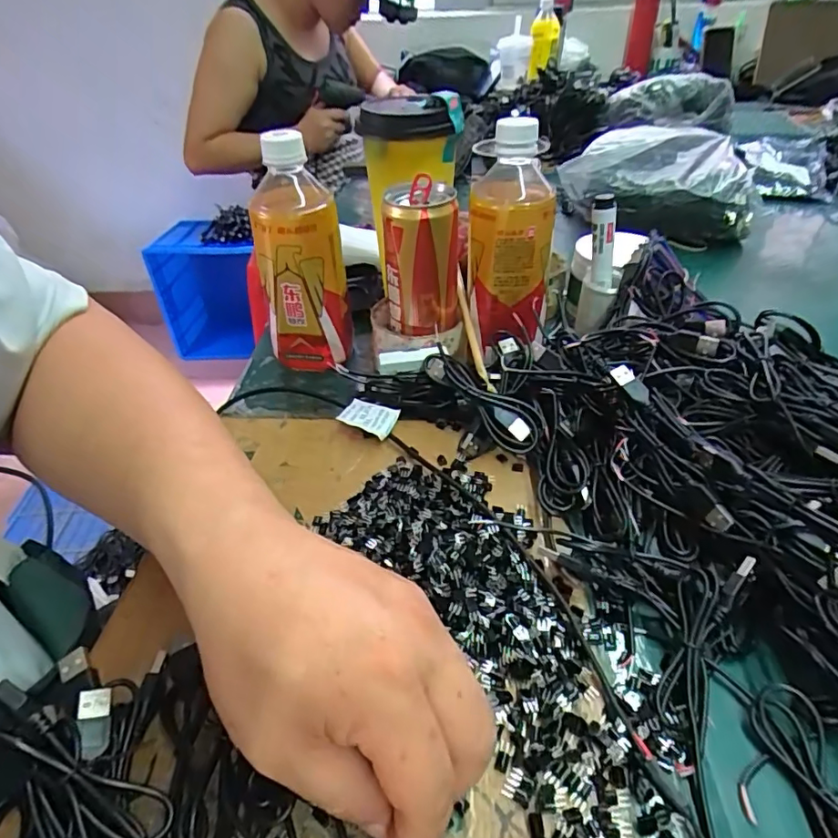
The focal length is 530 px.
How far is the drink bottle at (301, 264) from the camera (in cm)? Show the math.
Opposite edges: (281, 129), (314, 371)
Physical size ≈ 20.1 cm
Size in pixels = sqrt((314 - 281)^2 + (371 - 129)^2) = 244 px
Depth = focal length * physical size / size in pixels = 530 * 20.1 / 244 = 43.7 cm
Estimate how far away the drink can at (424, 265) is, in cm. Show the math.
Opposite edges: (420, 174), (419, 336)
Physical size ≈ 12.7 cm
Size in pixels = sqrt((420 - 419)^2 + (336 - 174)^2) = 162 px
Depth = focal length * physical size / size in pixels = 530 * 12.7 / 162 = 41.5 cm
